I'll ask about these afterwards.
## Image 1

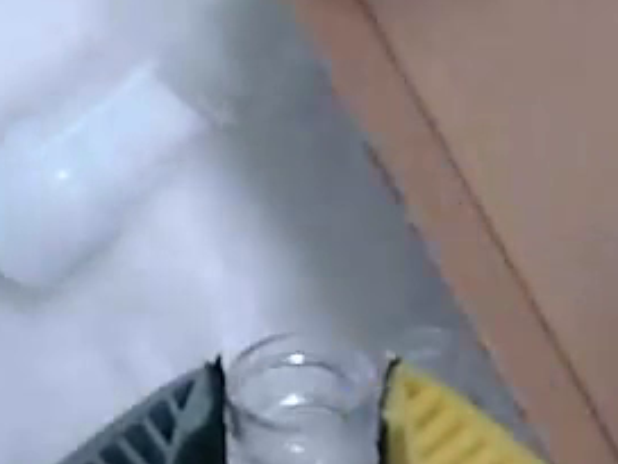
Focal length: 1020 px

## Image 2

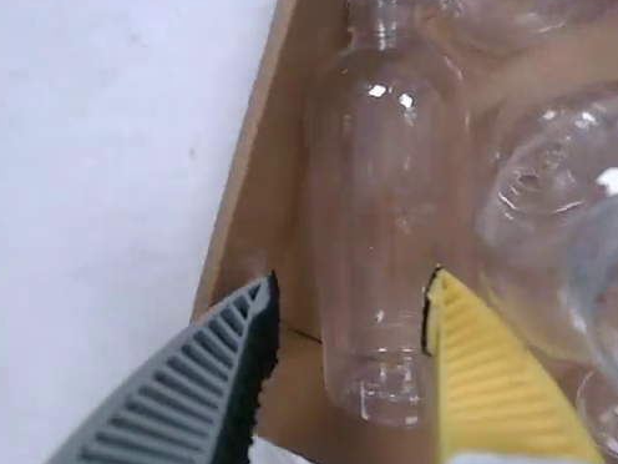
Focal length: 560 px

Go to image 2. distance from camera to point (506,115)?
17.7 cm
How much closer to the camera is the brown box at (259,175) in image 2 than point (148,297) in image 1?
3.2 cm
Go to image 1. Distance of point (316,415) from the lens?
13.7 cm
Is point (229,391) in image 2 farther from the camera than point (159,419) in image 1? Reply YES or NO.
NO
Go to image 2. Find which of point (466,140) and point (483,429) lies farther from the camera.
point (466,140)
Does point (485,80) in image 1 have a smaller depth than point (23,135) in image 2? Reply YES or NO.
YES
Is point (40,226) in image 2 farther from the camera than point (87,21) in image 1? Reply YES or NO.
YES
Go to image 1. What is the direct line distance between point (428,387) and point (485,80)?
5.7 cm
